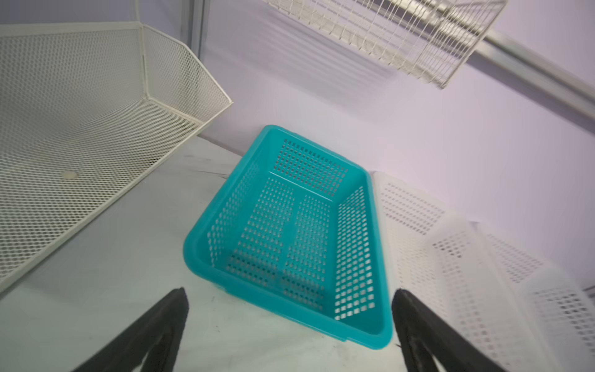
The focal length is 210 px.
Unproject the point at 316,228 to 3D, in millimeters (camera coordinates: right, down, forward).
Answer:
(53, 91, 455)

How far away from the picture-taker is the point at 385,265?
312 millimetres

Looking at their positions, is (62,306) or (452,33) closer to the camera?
(62,306)

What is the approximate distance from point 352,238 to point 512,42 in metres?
0.387

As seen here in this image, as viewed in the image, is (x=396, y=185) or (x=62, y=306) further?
(x=396, y=185)

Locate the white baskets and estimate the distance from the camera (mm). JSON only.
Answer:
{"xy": [414, 209], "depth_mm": 535}

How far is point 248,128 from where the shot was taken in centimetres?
52.6

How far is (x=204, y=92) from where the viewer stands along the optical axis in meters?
0.299

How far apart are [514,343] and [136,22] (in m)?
0.706

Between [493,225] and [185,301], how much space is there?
72.4 centimetres

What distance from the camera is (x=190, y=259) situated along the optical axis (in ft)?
0.715

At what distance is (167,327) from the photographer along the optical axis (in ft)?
0.258

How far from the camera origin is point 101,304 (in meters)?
0.249

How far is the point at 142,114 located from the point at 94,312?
0.240 metres

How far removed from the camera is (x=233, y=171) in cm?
32.7

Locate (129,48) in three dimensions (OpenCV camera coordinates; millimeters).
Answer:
(-206, -160, 265)

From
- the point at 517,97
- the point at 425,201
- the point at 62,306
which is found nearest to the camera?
the point at 62,306

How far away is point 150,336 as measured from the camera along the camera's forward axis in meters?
0.070
